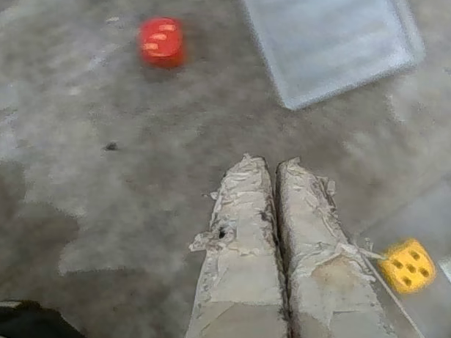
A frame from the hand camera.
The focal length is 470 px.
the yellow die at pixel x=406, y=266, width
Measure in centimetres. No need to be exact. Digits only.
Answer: 5
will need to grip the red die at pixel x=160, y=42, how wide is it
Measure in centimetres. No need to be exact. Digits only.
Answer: 5
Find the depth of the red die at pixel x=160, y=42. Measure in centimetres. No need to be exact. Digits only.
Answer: 56
